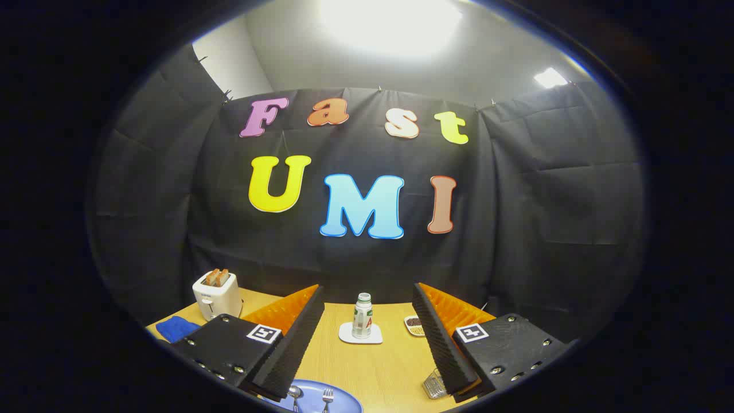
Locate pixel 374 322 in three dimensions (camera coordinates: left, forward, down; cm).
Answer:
(-1.5, 60.1, 46.8)

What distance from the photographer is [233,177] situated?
28.30 inches

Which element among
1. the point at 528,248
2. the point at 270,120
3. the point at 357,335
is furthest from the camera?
the point at 270,120

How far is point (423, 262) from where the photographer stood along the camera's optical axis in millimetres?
804

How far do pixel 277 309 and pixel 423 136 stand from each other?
941 mm

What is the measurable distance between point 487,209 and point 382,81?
134.2 cm

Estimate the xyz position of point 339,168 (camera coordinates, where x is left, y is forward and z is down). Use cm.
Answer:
(13.5, 77.8, -22.3)

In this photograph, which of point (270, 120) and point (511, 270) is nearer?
point (511, 270)

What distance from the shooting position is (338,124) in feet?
2.57

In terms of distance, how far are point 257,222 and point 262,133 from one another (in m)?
0.50

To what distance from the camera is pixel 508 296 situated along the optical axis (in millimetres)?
615

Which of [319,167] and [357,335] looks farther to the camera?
[319,167]

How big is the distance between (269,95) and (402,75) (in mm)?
1056

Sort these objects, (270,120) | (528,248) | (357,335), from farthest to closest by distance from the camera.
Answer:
(270,120), (528,248), (357,335)

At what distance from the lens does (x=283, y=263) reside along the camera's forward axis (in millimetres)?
740

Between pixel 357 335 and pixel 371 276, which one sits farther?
pixel 371 276

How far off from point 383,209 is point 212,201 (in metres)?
0.86

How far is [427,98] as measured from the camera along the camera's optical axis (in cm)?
83.7

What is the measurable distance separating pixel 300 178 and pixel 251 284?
0.64 meters

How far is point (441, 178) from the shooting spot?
32.37 inches

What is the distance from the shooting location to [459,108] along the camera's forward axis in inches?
33.67

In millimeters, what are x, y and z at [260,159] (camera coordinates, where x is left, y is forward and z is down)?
(515, 738, -293)

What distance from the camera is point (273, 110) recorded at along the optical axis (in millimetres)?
748
